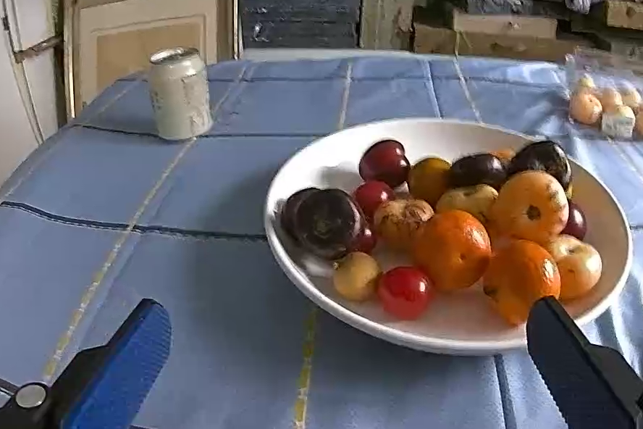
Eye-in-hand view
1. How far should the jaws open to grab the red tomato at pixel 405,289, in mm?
30 mm.
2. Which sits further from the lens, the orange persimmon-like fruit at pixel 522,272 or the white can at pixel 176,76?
The white can.
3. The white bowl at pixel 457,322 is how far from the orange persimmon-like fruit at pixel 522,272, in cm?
4.9 cm.
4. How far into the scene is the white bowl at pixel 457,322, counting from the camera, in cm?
23.9 cm.
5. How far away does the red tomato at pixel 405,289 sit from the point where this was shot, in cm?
23.6 cm.
